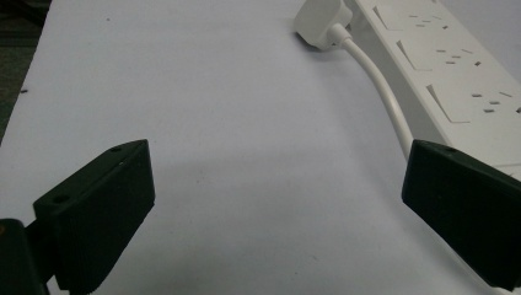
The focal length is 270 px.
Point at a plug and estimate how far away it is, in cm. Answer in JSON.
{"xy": [325, 15], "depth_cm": 19.2}
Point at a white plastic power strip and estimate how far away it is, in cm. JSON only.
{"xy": [456, 90], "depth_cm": 16.7}
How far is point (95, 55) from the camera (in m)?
0.173
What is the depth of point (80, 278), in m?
0.060
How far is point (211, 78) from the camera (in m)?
0.177
